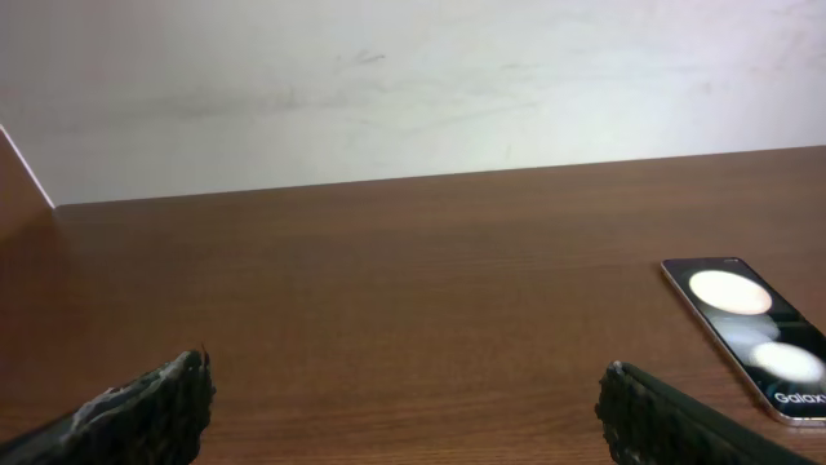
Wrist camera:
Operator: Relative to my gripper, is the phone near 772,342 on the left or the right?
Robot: Right, as far as I can tell.
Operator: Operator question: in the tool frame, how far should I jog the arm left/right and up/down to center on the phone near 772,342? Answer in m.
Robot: Shift 0.257 m right and 0.129 m down.
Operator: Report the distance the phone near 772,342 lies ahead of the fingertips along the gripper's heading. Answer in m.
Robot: Around 0.162 m forward.
